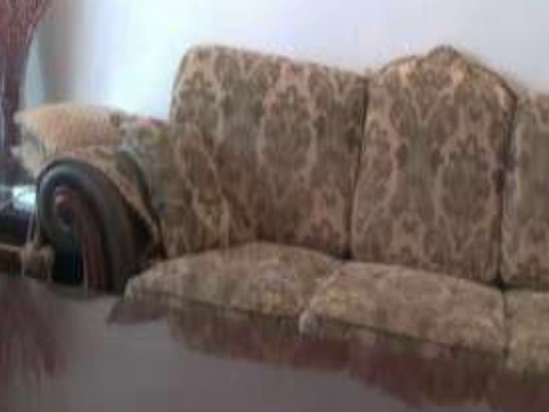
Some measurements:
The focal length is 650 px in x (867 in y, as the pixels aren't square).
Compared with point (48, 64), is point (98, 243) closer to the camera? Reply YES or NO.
YES

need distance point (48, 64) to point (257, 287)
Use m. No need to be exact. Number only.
1.7

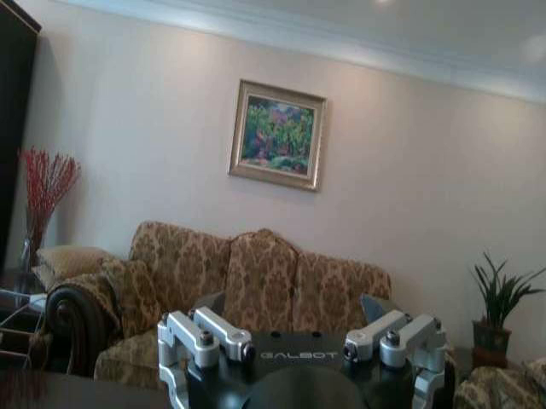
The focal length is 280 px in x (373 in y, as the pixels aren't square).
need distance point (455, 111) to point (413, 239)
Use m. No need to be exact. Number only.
1.0

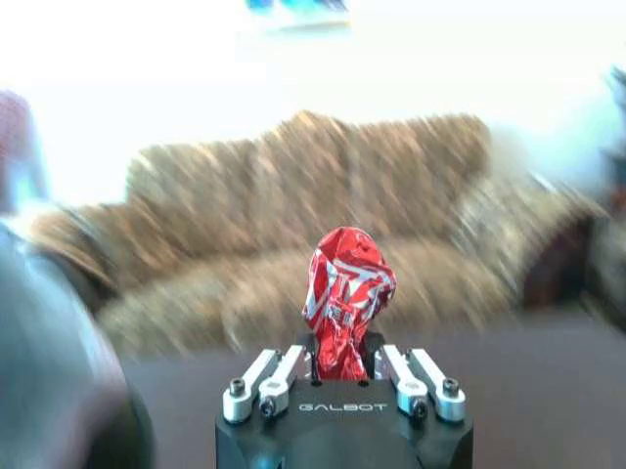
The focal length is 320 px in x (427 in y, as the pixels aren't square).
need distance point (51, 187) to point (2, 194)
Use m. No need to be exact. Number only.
0.2

